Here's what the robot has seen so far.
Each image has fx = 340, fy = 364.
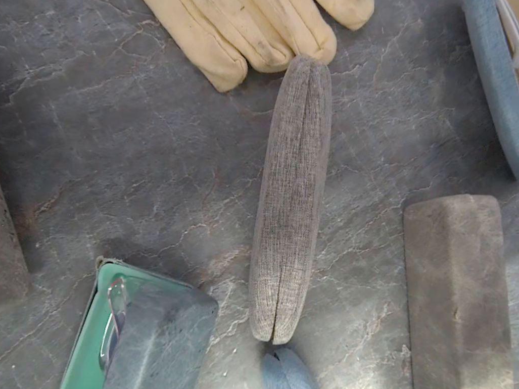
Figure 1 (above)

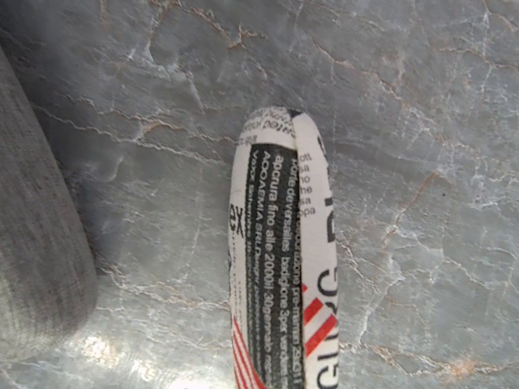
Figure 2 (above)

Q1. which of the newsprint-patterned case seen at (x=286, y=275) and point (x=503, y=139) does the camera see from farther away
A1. point (x=503, y=139)

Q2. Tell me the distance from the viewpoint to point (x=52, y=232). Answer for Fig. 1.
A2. 237 millimetres

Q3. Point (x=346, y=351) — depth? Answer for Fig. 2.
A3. 165 millimetres

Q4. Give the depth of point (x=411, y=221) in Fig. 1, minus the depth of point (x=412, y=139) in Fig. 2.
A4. 62 millimetres

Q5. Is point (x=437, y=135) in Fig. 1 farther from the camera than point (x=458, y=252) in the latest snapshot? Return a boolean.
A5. true

